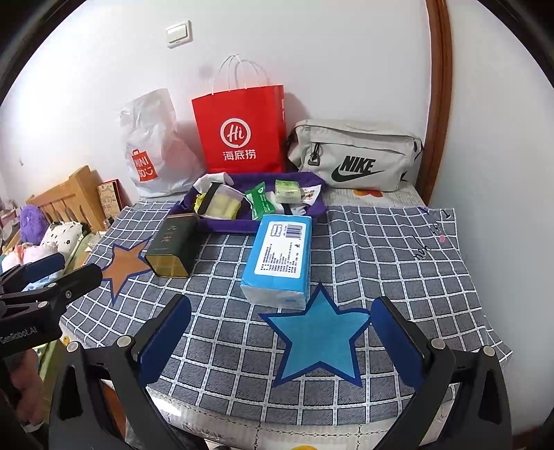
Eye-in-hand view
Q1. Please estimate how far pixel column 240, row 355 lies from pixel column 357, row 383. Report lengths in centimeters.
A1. 16.2 cm

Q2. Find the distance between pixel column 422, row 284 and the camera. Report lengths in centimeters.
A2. 30.8 cm

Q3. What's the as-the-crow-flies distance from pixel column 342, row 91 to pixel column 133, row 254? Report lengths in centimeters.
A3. 71.1 cm

